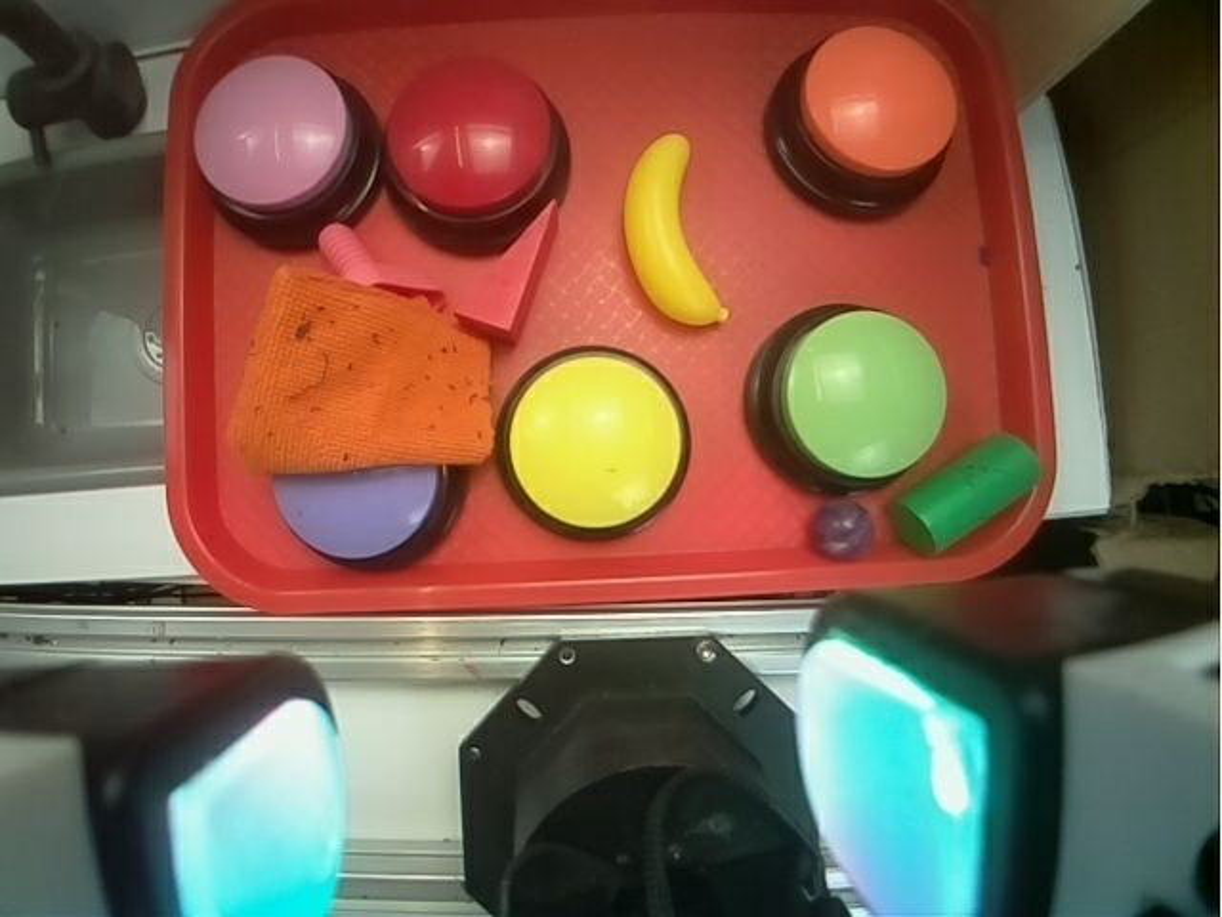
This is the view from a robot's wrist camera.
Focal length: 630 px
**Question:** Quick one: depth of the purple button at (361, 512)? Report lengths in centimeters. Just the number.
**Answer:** 26

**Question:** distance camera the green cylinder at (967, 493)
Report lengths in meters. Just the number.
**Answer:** 0.27

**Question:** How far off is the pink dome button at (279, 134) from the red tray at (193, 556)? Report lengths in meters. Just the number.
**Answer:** 0.19

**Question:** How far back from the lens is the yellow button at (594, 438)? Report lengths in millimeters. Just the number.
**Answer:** 261

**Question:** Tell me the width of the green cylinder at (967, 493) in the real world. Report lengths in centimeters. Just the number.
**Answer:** 3

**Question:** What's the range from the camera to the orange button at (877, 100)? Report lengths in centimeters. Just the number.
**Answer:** 26

